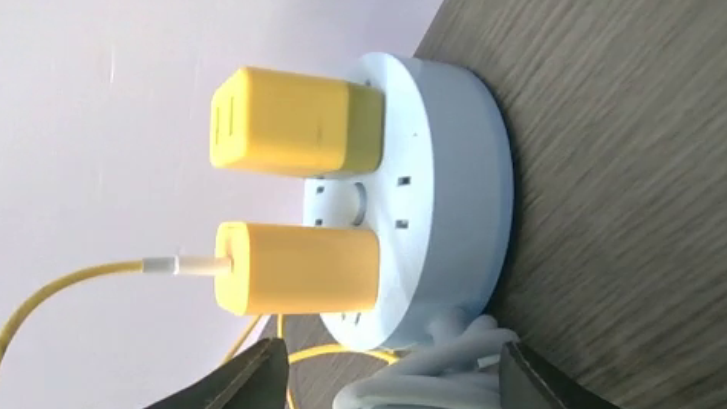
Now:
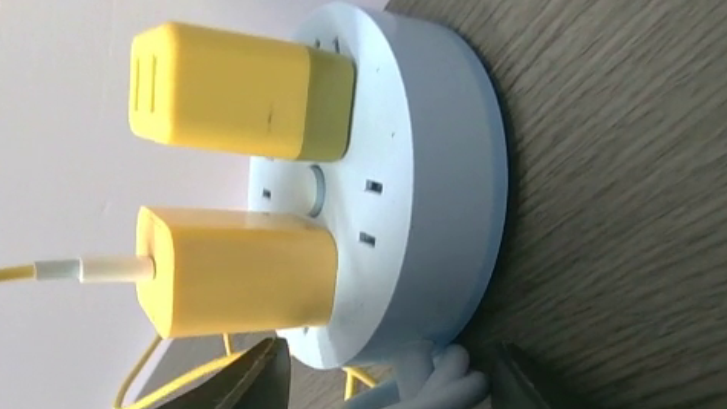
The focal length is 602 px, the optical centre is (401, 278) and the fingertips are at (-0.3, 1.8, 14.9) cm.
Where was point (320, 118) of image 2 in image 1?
[358, 137]
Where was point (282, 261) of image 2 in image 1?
[335, 253]
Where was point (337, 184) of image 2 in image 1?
[375, 191]
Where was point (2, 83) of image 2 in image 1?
[112, 139]
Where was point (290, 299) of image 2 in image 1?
[343, 284]
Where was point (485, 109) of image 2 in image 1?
[492, 125]
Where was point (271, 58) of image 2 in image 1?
[319, 91]
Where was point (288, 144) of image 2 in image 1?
[334, 157]
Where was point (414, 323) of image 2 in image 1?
[442, 296]
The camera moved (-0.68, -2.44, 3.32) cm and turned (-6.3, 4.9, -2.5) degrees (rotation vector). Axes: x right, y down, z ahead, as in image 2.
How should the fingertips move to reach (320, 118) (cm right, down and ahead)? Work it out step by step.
In image 1: (358, 137)
Lens distortion: small
Corrected for the turn = (358, 137) rotated by (6.3, -4.9, 2.5) degrees = (311, 60)
Parallax in y = 60 − 118 = -58 px
Pixels from centre = 60 − 278 = -218 px
Depth = (focal length × move down − pixels from centre × move ahead) / parallax = (602 × (-2.44) − (-218) × 3.32) / (-58) = (-1468.88 − (-723.76)) / (-58) = -745.12 / (-58) = 12.8 cm
Right of the camera = (x − centre x) × depth / focal length = (320 − 401) × 12.8 / 602 = -1.7 cm
Down from the camera = (y − centre y) × depth / focal length = (118 − 278) × 12.8 / 602 = -3.4 cm
From the fingertips = (right, down, depth) − fingertips = (-1.7, -3.4, 12.8) − (-0.3, 1.8, 14.9) = (-1.4, -5.2, -2.1) cm
Between the fingers? no
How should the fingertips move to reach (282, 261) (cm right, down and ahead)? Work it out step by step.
In image 1: (335, 253)
Lens distortion: small
Corrected for the turn = (335, 253) rotated by (6.3, -4.9, 2.5) degrees = (284, 181)
Parallax in y = 181 − 261 = -80 px
Pixels from centre = 181 − 278 = -97 px
Depth = (focal length × move down − pixels from centre × move ahead) / parallax = (602 × (-2.44) − (-97) × 3.32) / (-80) = (-1468.88 − (-322.04)) / (-80) = -1146.84 / (-80) = 14.3 cm
Right of the camera = (x − centre x) × depth / focal length = (282 − 401) × 14.3 / 602 = -2.8 cm
Down from the camera = (y − centre y) × depth / focal length = (261 − 278) × 14.3 / 602 = -0.4 cm
From the fingertips = (right, down, depth) − fingertips = (-2.8, -0.4, 14.3) − (-0.3, 1.8, 14.9) = (-2.5, -2.2, -0.6) cm
Between the fingers? no
